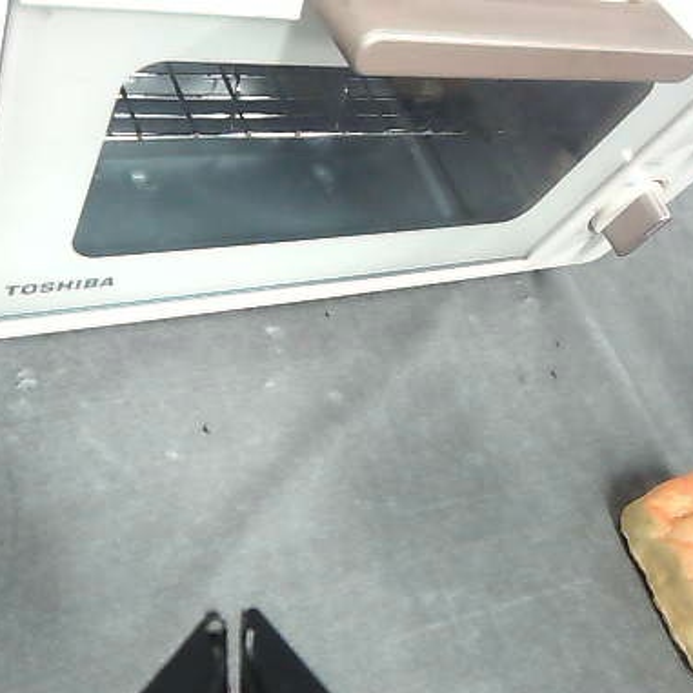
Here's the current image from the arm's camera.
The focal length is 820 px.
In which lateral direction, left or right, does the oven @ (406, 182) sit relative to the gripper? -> right
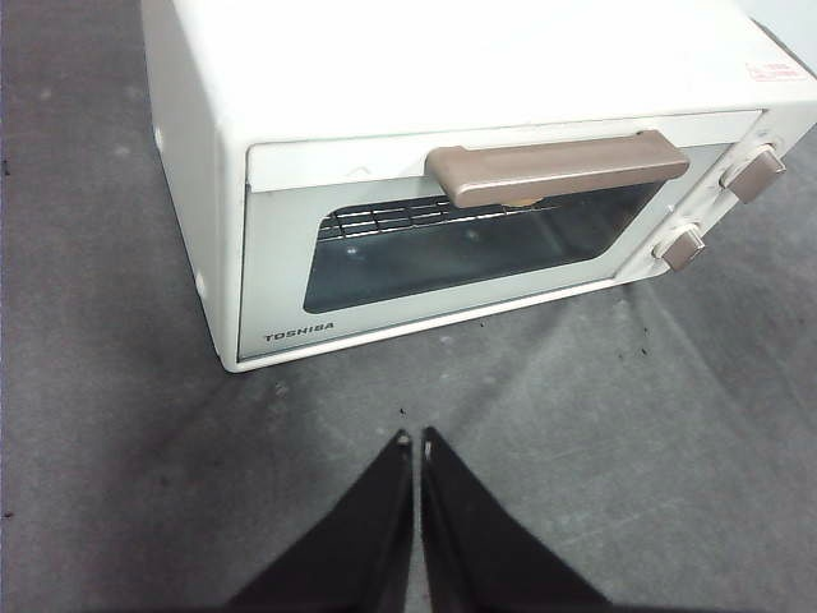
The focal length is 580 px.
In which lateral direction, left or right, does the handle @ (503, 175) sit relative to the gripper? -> right
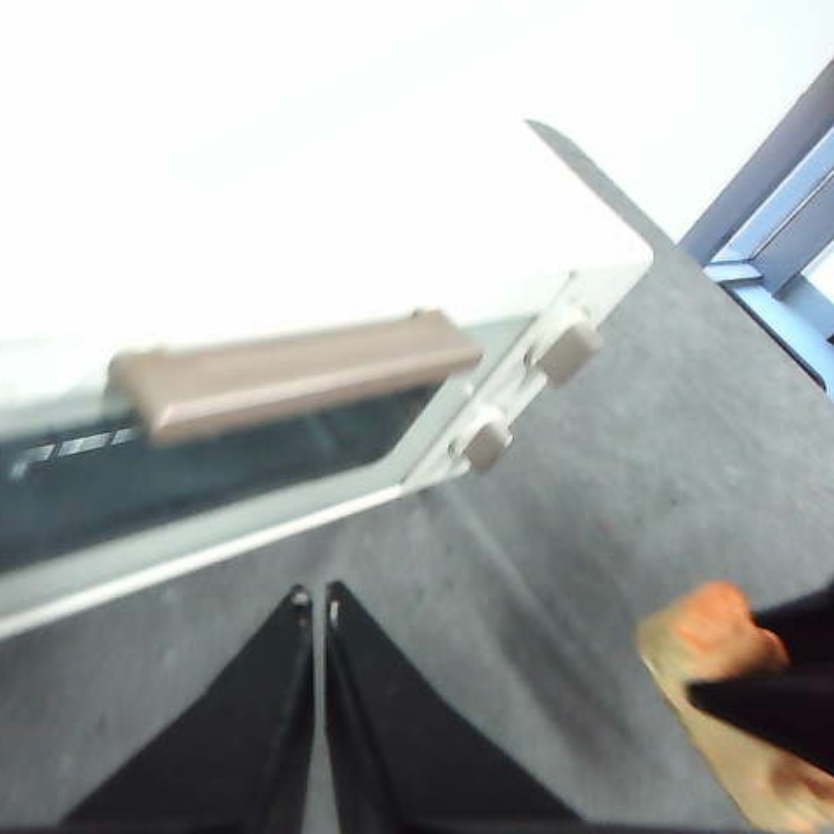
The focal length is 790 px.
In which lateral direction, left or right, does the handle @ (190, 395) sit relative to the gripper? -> left
